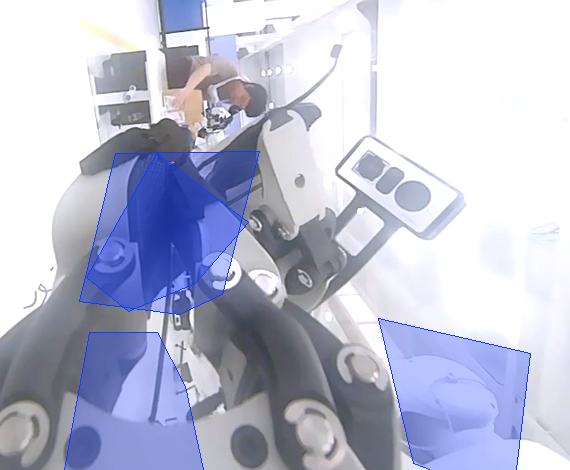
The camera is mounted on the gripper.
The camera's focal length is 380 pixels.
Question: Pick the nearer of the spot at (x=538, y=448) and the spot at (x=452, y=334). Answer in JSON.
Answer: {"value": "spot at (x=538, y=448)"}

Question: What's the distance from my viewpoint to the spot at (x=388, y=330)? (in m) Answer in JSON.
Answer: {"value_m": 6.34}

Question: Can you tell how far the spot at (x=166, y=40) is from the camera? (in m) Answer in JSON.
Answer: {"value_m": 5.75}

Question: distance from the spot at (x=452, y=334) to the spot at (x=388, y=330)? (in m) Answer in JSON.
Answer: {"value_m": 0.92}

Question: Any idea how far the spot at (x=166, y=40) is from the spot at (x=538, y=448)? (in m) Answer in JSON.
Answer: {"value_m": 6.62}

